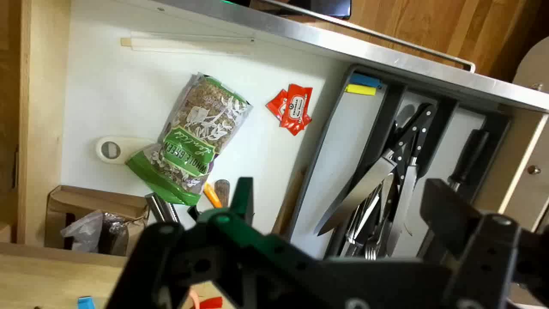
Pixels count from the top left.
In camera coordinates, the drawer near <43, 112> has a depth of 44.4 centimeters.
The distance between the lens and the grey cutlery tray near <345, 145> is 58.5 centimeters.
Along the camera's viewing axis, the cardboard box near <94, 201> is 52.9 centimeters out.
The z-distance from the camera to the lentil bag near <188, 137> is 50.7 centimeters.
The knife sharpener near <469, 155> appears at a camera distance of 60.5 centimeters.
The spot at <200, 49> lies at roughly 50.0 centimeters from the camera.
